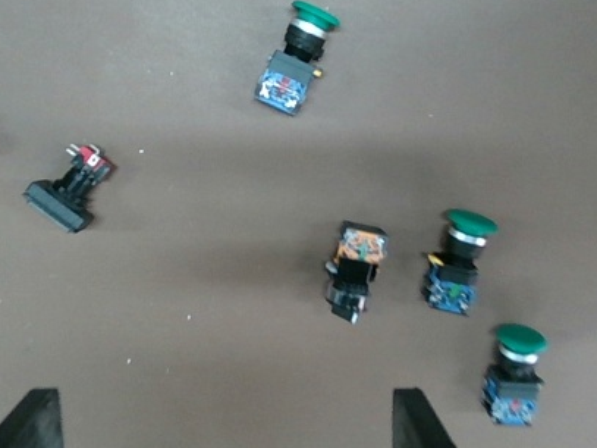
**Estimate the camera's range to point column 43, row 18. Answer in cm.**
Close to 41.9 centimeters.

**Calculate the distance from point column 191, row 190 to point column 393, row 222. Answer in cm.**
roughly 16.7 centimeters

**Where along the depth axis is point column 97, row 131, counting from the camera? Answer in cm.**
That's 44.2 centimeters.

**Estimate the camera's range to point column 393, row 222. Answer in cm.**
Around 46.9 centimeters.

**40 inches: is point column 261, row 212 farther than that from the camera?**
No

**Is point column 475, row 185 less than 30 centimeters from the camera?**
No

